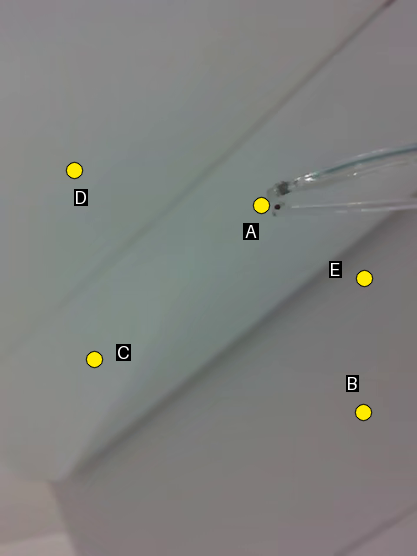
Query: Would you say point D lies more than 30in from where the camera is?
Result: no
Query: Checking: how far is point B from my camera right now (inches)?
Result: 31.5
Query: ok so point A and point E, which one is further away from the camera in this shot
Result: point E
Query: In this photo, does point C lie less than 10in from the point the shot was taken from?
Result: no
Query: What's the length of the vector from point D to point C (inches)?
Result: 12.8
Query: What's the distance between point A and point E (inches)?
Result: 11.6
